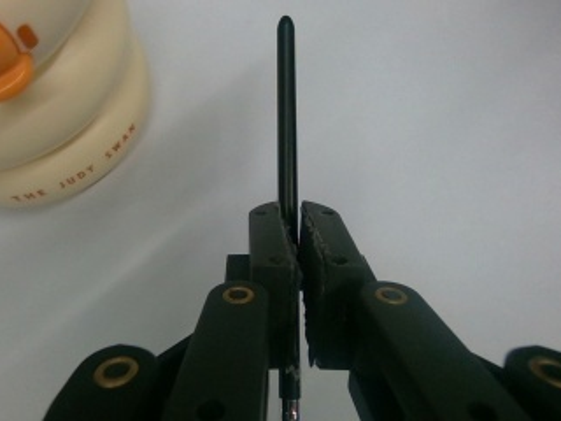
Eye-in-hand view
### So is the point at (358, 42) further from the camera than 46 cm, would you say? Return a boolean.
False

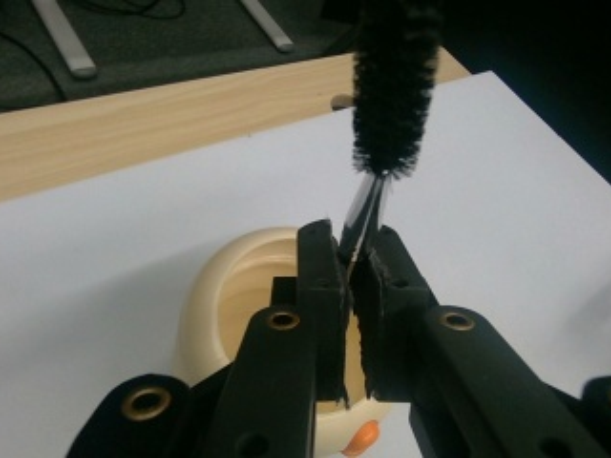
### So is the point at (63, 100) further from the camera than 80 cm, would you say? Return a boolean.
True

